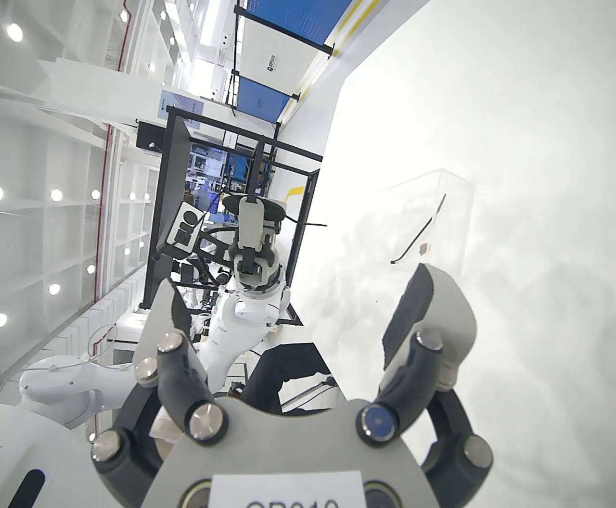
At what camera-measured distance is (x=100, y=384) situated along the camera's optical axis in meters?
0.411

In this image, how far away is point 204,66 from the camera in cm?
369.8

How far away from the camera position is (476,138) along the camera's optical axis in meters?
0.223

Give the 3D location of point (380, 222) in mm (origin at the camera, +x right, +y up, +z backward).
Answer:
(120, 31, -345)

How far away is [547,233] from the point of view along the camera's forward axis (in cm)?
15.6

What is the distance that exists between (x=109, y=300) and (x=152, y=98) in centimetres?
298.1

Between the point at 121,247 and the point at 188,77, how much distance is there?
3.046 m

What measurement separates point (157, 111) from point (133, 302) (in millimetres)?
3277

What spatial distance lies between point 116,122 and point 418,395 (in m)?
3.127

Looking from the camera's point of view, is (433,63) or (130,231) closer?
(433,63)

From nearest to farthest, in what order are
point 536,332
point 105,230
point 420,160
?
1. point 536,332
2. point 420,160
3. point 105,230

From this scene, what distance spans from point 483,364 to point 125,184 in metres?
4.664

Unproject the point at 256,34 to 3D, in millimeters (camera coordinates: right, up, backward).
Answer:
(-438, 2115, -2275)

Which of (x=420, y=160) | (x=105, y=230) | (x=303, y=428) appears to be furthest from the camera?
(x=105, y=230)

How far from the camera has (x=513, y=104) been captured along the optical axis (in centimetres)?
19.1

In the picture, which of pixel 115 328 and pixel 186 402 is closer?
pixel 186 402

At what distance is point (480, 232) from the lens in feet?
0.672

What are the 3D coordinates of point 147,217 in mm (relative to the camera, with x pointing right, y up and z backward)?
(-2768, 461, -4179)

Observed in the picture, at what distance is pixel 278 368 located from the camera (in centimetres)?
87.8

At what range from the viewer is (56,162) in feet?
8.483

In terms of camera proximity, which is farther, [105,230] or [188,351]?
[105,230]

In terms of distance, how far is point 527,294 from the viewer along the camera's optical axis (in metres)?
0.162

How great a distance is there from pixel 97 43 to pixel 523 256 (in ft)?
14.239
